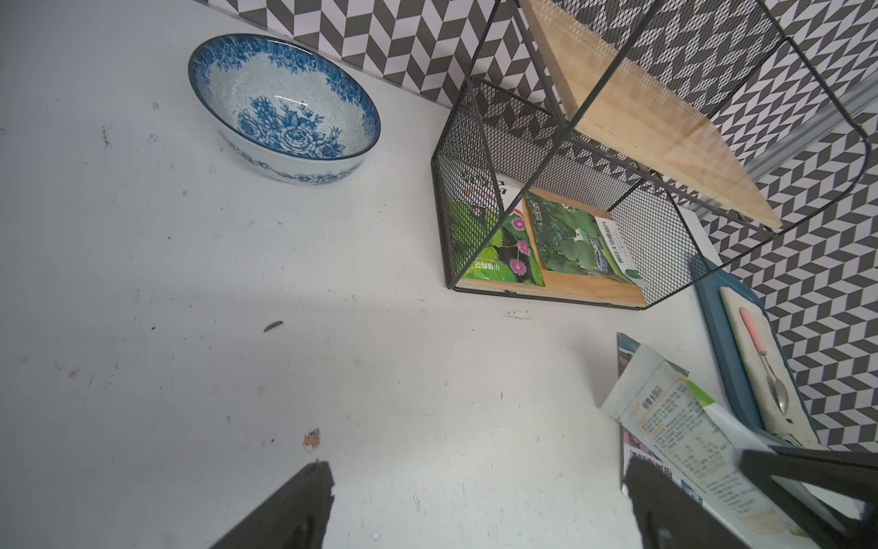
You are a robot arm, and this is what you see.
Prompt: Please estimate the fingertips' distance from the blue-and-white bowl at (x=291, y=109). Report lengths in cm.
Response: 29.0cm

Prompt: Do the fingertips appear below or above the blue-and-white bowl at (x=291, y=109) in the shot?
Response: below

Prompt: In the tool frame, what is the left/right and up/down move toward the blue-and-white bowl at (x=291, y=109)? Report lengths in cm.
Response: left: 14.0cm, then up: 9.6cm

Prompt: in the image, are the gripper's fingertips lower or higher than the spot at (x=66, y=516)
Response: higher

